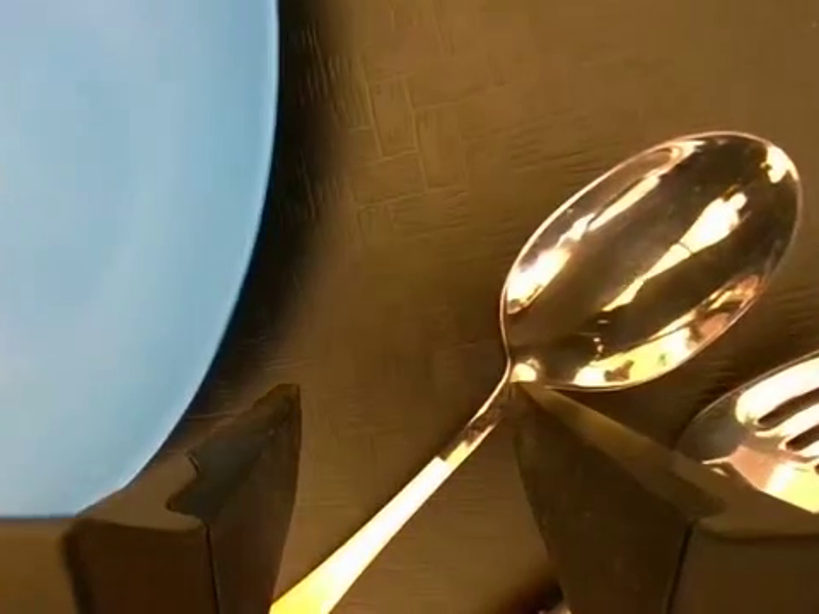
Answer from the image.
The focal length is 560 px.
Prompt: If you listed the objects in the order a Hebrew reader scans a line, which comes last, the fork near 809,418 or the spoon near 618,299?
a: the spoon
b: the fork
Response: a

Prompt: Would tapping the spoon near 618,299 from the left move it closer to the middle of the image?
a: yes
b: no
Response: b

